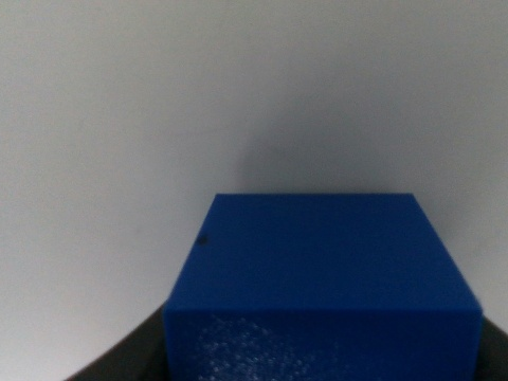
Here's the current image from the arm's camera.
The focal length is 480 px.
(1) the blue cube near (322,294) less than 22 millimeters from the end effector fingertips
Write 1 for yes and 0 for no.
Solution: 0
